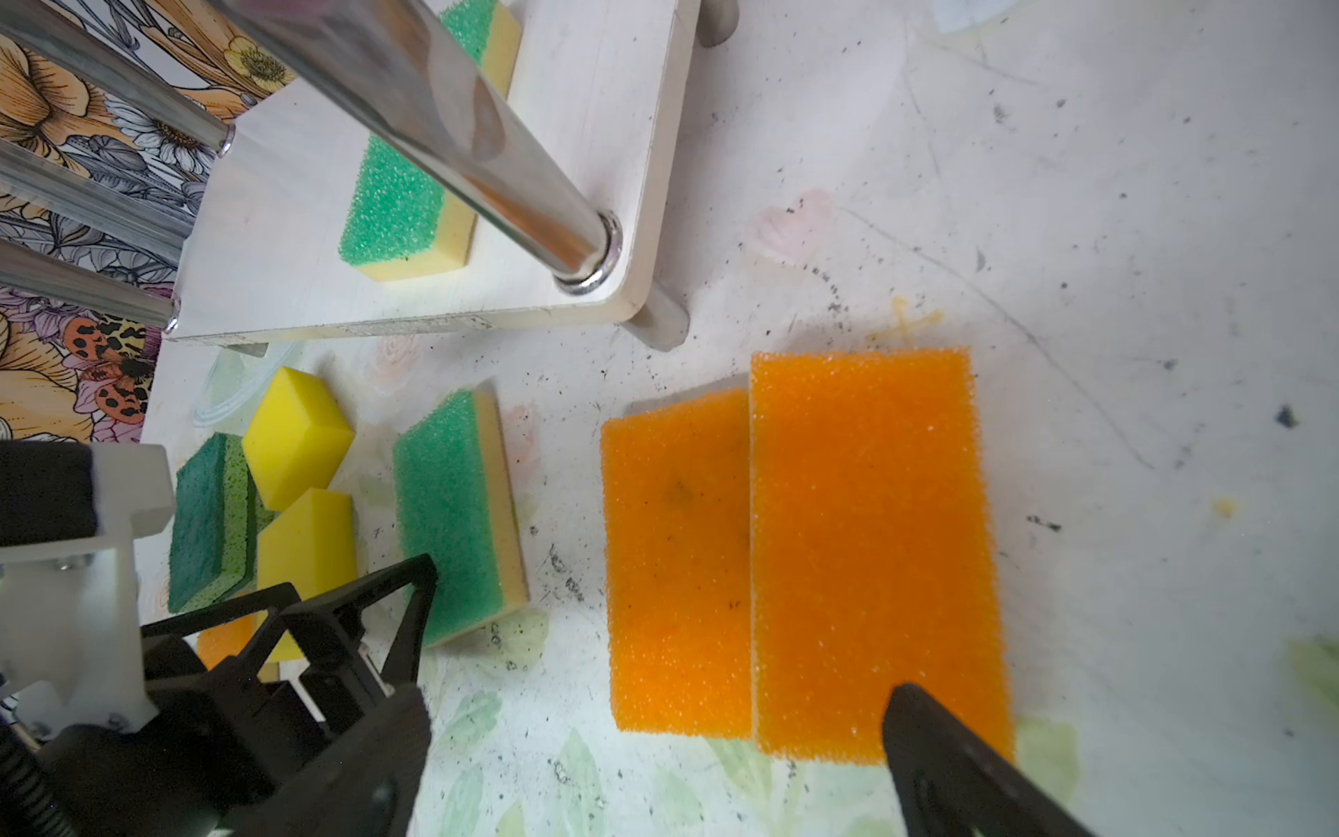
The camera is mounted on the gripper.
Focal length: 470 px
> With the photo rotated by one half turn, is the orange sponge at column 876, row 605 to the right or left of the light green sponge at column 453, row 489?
left
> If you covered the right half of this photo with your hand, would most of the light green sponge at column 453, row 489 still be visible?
yes
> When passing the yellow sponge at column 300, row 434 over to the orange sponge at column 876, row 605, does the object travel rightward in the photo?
yes
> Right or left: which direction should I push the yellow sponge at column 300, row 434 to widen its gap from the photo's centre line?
left
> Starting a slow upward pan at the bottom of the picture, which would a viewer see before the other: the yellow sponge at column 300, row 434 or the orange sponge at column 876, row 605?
the orange sponge
